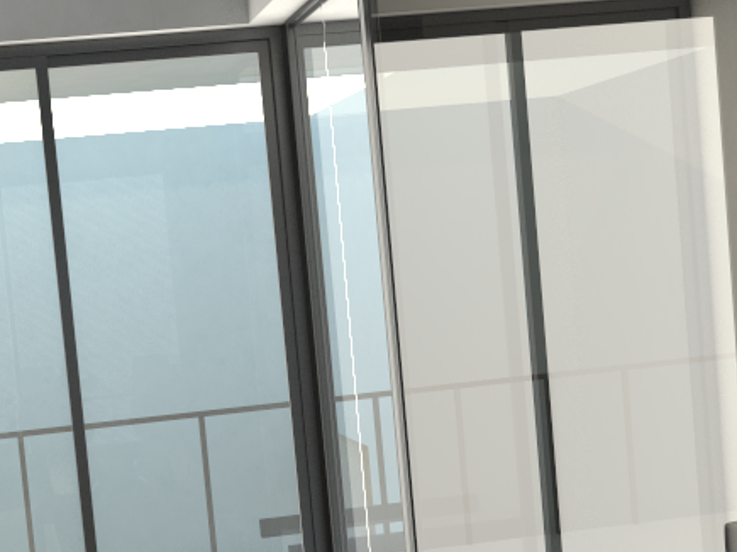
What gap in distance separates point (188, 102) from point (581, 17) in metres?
3.18

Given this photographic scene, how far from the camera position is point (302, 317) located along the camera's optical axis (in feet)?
20.7

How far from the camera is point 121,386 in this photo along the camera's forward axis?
6.16m

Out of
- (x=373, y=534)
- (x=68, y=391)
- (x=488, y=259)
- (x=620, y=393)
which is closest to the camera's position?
(x=620, y=393)

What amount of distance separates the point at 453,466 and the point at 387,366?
75cm

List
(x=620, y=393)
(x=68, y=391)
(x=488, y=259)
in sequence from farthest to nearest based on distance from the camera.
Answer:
(x=68, y=391)
(x=488, y=259)
(x=620, y=393)

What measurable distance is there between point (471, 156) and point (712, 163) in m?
1.34

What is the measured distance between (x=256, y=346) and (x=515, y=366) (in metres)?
2.57

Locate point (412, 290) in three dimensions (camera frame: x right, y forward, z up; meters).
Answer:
(0.13, 4.75, -0.05)

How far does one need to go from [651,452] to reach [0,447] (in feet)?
11.7

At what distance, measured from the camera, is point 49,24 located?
5972 millimetres

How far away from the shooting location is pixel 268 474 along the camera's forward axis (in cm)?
632

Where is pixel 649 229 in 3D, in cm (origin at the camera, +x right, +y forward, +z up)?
(55, 305, 9)

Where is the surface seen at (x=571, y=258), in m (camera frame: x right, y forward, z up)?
(0.45, 3.46, 0.04)

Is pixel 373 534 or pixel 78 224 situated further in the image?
pixel 78 224

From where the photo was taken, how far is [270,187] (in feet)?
20.7

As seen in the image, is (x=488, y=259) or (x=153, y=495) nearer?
(x=488, y=259)

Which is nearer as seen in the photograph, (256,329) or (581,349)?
(581,349)

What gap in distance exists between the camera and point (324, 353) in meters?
6.13

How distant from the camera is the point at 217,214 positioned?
20.6 ft

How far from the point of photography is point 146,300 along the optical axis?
20.3 ft

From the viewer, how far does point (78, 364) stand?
612cm

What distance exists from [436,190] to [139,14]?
2.15 meters
